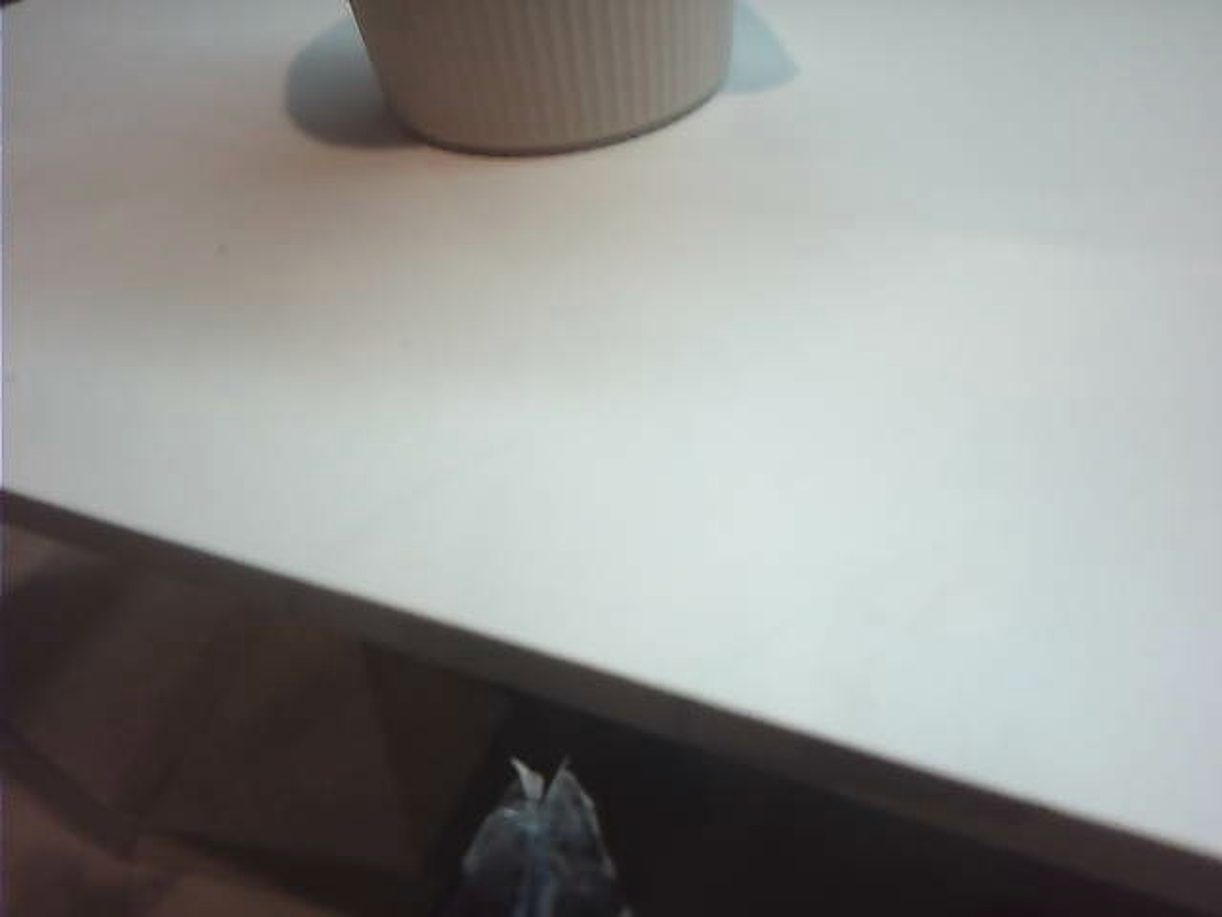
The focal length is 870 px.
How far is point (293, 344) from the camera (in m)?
0.326
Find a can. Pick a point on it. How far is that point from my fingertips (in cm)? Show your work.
Where the fingertips would meet: at (540, 794), depth ≈ 9.6 cm
Can: at (545, 79), depth ≈ 39.5 cm
Forward = object depth − fingertip depth = 39.5 − 9.6 = 29.9 cm
Right of the fingertips ≈ -2.6 cm
Down from the fingertips ≈ -20.8 cm
Straight-line distance = √(forward² + right² + down²) = √(29.9² + (-2.6)² + (-20.8)²) = 36.5 cm
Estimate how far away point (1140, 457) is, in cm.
24.3
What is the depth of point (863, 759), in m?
0.191
